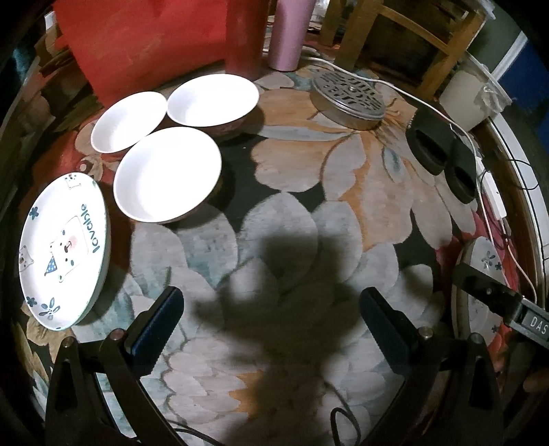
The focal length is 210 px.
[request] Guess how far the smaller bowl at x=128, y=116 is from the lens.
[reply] 21.1 centimeters
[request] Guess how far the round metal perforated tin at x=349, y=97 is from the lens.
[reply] 27.4 centimeters
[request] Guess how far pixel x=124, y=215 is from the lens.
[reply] 19.7 centimeters
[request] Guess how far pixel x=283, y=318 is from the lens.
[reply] 19.2 centimeters
